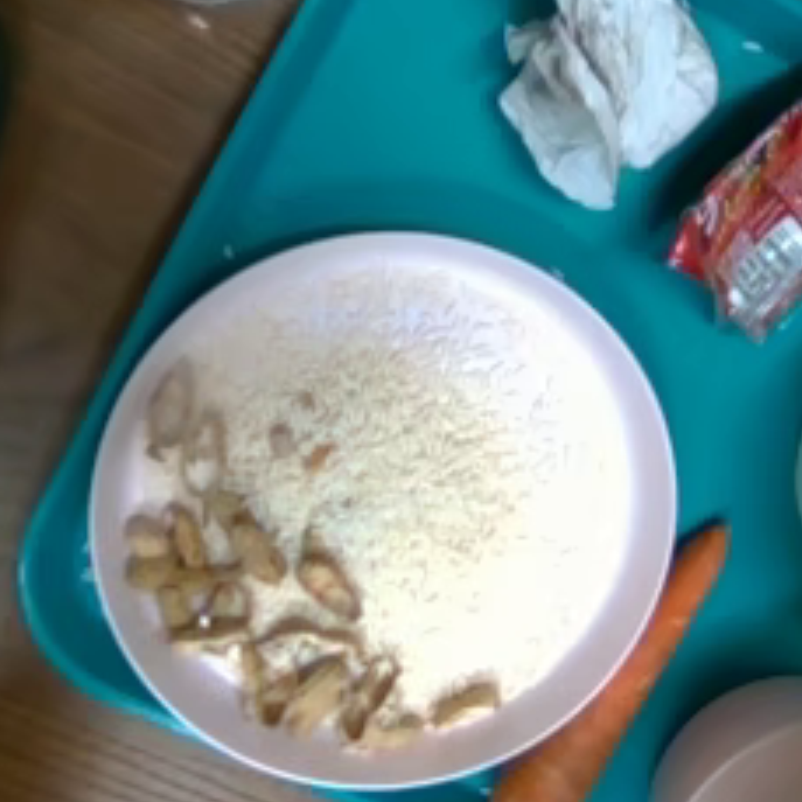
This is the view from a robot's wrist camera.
### Not the length, the width: how wide is the white bowl seen at [590, 358] in centimetres?
18.5

